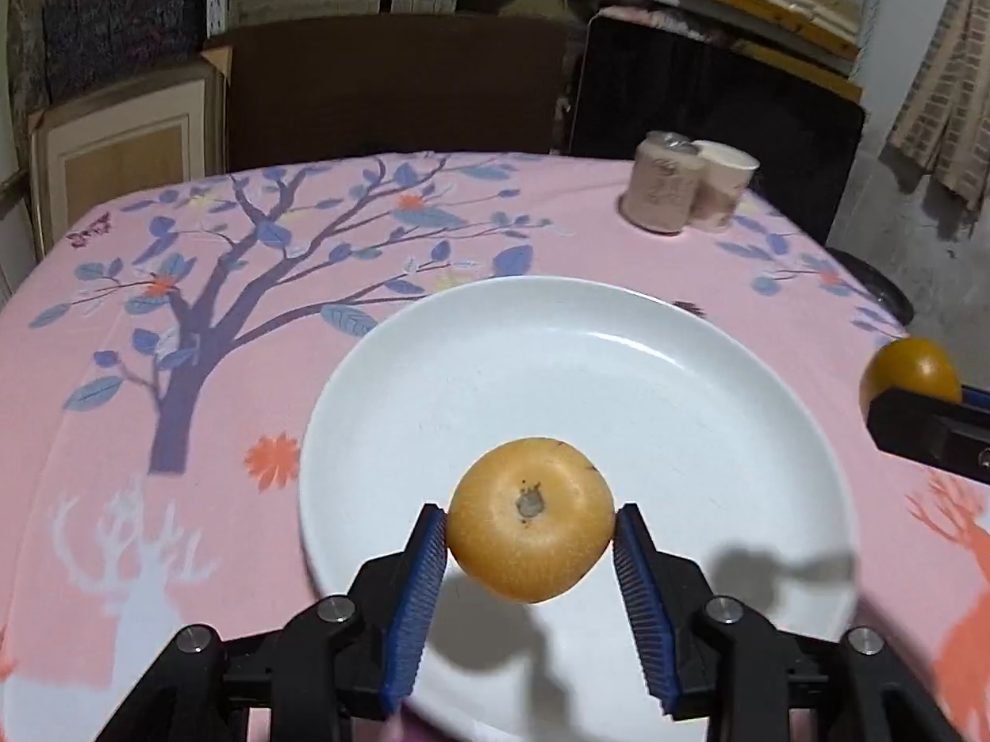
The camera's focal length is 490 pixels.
From where this photo was taken, how far away is the pale yellow pear in cm? Leave out the unit. 11.2
I'm curious how wide the pale yellow pear is. Give it in cm. Leave out the unit. 4.2
How far is the white plate near (615, 383) away from the pink bench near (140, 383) in cm? Leave out the unit. 28.9
